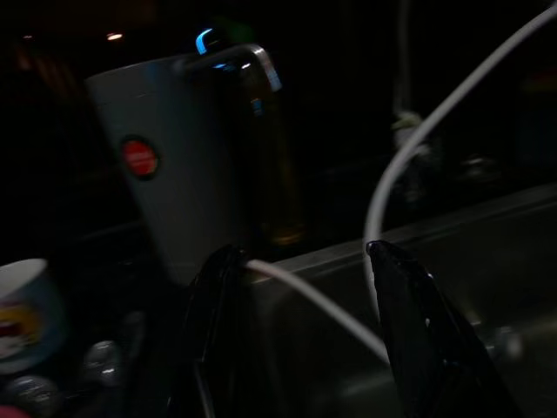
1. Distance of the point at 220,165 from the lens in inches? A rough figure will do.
Approximately 15 in.
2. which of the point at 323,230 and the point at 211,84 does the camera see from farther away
The point at 323,230.
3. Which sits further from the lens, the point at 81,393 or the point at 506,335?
The point at 506,335.
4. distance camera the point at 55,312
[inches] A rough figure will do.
Approximately 14 in.
